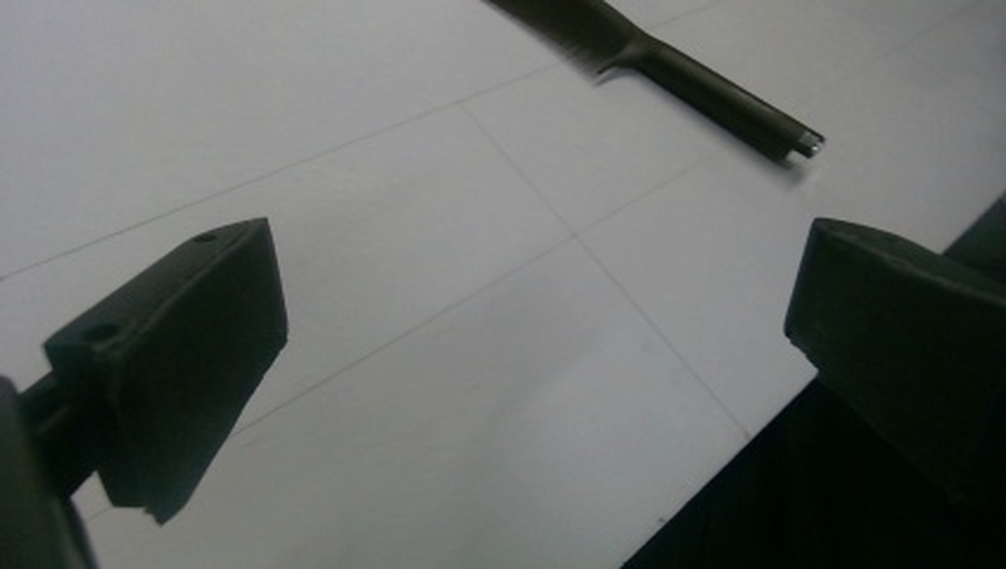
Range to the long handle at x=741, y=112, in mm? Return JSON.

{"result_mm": 263}

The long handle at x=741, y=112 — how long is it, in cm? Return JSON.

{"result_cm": 10.8}

